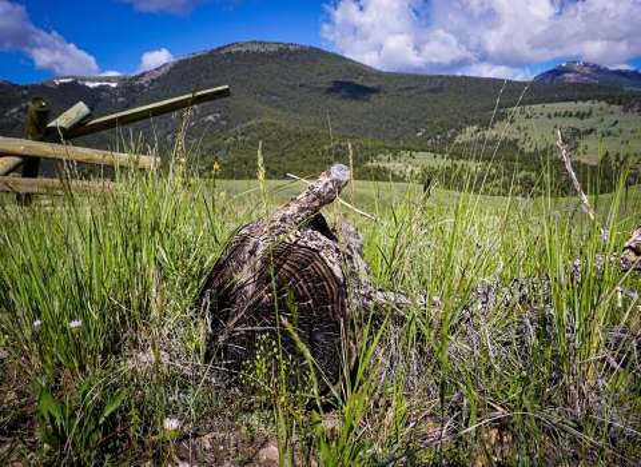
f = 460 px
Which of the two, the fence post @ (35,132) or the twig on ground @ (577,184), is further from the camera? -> The fence post.
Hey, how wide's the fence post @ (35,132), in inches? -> 5.1 in.
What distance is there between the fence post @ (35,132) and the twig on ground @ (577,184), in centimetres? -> 321.5 cm.
